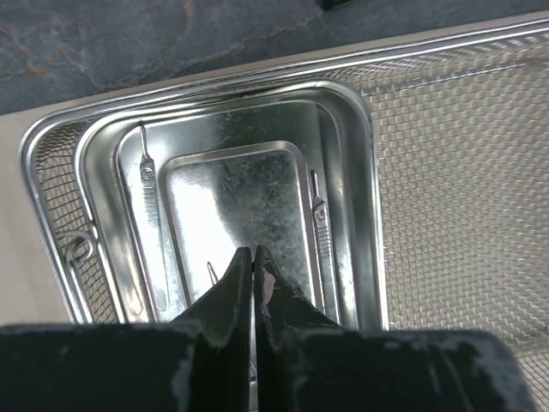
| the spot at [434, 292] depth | 28.1 cm |
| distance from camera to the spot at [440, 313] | 28.6 cm |
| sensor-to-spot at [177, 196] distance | 23.8 cm |
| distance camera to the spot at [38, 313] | 25.0 cm |
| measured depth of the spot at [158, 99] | 16.9 cm |
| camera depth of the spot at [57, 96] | 22.5 cm |
